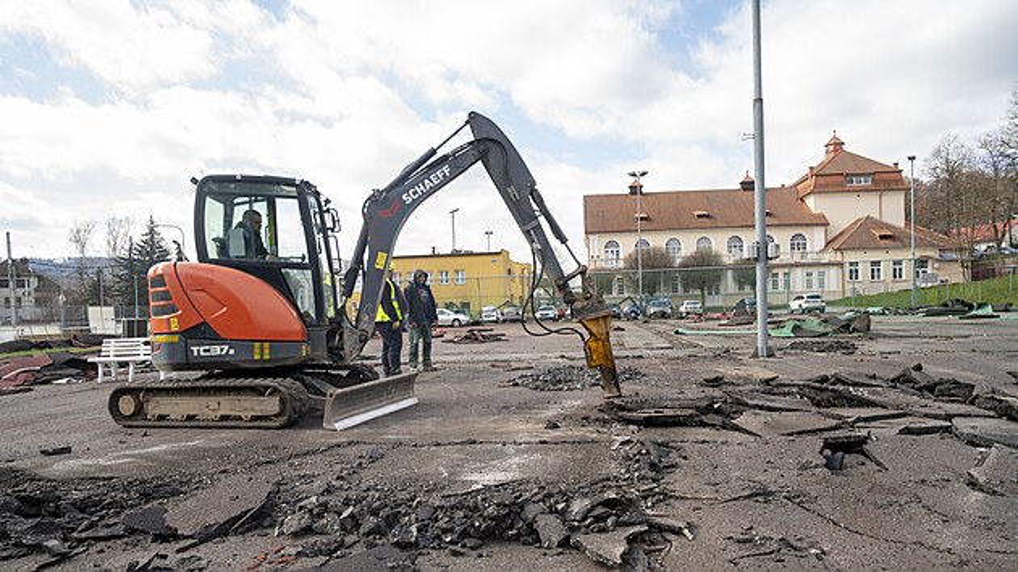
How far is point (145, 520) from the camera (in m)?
4.488
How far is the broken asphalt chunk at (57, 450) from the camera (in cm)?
691.8
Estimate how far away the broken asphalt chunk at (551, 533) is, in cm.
405.9
